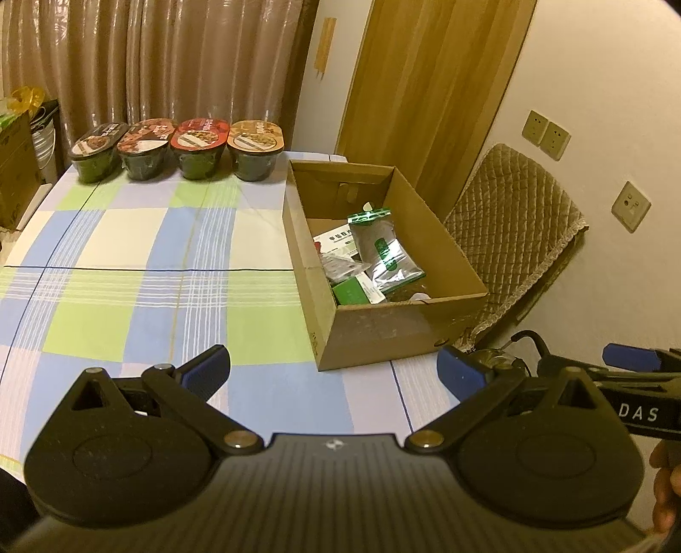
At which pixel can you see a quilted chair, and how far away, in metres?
(514, 238), 0.766 metres

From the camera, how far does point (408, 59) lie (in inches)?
27.49

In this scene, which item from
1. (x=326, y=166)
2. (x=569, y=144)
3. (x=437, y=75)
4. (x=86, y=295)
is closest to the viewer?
(x=86, y=295)

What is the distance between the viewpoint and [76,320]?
35.1 cm

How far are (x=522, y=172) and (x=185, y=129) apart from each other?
0.879 metres

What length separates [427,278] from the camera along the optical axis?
1.690ft

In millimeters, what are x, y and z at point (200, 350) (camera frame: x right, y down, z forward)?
(-175, 102, 381)

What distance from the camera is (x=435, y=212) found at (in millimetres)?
1129

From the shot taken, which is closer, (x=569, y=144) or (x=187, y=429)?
(x=187, y=429)

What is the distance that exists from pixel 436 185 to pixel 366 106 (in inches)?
15.68

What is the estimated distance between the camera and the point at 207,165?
63.2 centimetres

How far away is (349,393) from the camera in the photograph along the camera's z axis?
386 millimetres

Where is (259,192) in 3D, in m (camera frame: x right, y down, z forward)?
(-0.164, -0.173, 0.668)

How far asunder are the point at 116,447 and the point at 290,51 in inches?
64.93

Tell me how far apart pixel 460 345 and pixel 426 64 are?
830 millimetres

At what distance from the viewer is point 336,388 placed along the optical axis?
0.388 meters

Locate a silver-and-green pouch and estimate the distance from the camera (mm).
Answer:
(385, 250), 489 mm

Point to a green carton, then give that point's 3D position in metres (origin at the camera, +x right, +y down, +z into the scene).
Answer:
[352, 292], at (0.019, 0.022, 0.355)

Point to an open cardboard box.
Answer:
[375,336]

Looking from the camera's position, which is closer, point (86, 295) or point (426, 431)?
point (426, 431)

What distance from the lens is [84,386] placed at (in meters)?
0.068

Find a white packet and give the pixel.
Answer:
[339,242]
